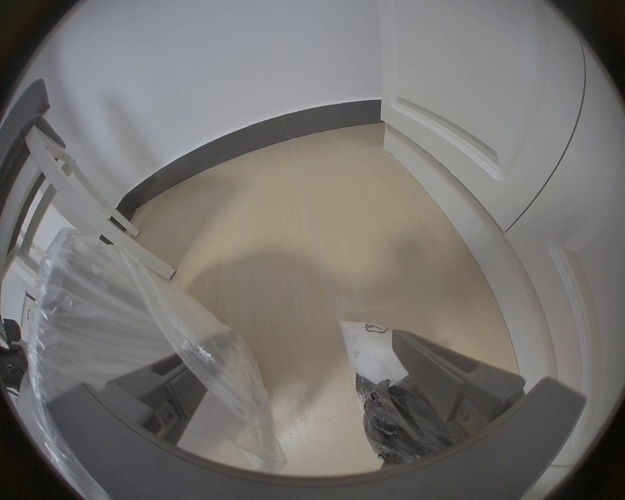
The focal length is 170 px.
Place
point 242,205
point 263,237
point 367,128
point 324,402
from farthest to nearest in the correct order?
point 367,128 → point 242,205 → point 263,237 → point 324,402

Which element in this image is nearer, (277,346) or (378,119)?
(277,346)

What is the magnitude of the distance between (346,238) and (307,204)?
0.391 ft

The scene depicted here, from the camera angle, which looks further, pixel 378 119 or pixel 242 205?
pixel 378 119

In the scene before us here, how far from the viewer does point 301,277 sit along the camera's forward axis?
0.872 ft

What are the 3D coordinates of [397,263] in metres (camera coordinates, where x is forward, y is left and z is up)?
(0.250, -0.134, -0.020)

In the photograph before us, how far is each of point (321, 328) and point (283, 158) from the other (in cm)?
47.8

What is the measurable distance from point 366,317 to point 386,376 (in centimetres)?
9.8

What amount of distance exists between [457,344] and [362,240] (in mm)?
219

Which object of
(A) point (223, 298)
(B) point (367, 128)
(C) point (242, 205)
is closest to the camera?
(A) point (223, 298)

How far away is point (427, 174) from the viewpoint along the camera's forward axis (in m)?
0.289

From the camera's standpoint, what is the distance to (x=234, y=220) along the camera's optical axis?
1.190 ft

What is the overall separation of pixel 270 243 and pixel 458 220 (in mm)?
353

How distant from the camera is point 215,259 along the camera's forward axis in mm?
314

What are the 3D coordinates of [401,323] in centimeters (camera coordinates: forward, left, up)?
(20.5, -12.1, -9.9)

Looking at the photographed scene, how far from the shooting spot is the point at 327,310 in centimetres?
23.3

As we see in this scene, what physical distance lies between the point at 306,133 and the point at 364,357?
0.666 m

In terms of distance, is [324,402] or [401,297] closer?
[324,402]

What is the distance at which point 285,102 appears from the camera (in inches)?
17.19

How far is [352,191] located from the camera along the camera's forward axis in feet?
1.148

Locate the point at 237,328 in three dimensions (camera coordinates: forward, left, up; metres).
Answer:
(0.239, 0.119, -0.123)

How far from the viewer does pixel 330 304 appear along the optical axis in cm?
23.7

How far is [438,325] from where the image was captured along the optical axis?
190mm
